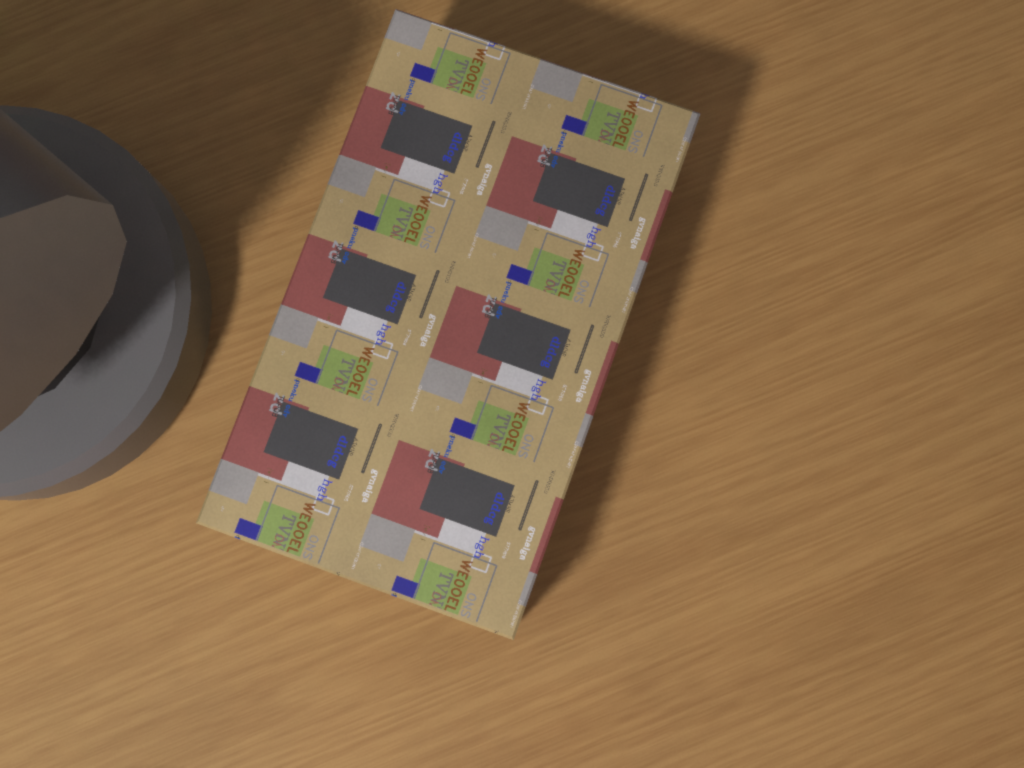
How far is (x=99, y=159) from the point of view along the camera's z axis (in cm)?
40.8

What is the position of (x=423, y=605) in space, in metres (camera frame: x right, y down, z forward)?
(-0.026, 0.066, 0.368)

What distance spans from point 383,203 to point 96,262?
9.6 centimetres

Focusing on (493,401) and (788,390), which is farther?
(788,390)

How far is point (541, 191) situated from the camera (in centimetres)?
38.2

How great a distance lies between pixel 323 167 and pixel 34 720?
215 mm

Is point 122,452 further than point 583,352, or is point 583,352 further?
point 122,452

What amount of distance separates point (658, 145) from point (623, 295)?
4.9 cm

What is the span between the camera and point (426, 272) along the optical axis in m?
0.38

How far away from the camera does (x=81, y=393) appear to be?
1.307 feet

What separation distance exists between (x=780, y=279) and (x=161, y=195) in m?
0.21

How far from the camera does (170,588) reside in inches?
16.75

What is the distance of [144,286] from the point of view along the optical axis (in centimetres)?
40.3

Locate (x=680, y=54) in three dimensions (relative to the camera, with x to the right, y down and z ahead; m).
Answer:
(0.061, -0.119, 0.446)

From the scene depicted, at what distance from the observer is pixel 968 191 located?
1.441 feet

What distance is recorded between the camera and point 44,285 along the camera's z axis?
0.30m

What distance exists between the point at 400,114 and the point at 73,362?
13.2 centimetres

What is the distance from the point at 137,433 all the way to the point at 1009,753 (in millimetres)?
310

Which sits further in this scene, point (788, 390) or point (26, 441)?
point (788, 390)

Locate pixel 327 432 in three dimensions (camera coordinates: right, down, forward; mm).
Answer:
(-56, 15, 374)

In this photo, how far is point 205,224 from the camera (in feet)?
1.45
